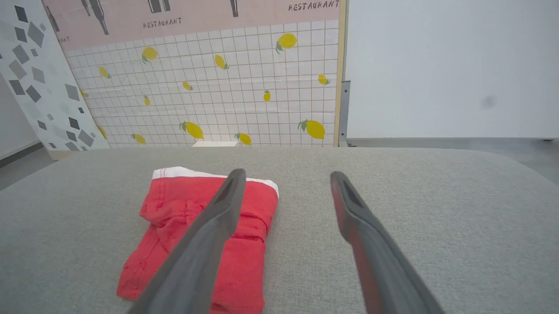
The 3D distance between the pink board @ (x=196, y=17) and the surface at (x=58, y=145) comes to 1.271 metres.
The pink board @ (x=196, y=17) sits 0.825 metres from the camera.
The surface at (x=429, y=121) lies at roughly 0.978 metres from the camera.
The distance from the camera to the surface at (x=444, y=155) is 0.390 metres.
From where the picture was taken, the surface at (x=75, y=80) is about 1.054 metres away.
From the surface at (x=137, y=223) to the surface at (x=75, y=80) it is 1.237 metres.
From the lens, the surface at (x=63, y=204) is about 0.342 metres away.
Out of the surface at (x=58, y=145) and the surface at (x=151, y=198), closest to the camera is the surface at (x=151, y=198).
